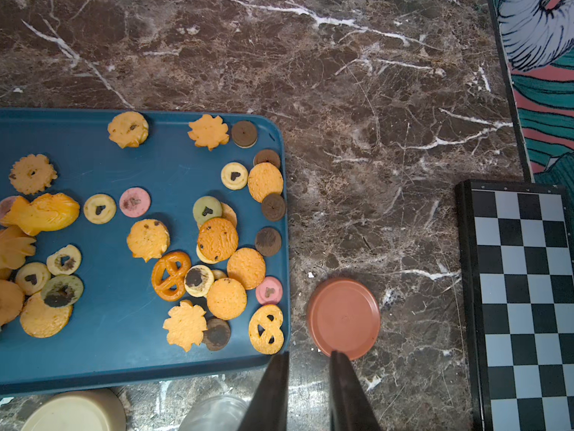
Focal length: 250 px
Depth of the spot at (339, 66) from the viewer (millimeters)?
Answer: 355 mm
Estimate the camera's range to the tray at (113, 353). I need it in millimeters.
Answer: 271 mm
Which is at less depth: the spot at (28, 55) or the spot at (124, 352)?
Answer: the spot at (124, 352)
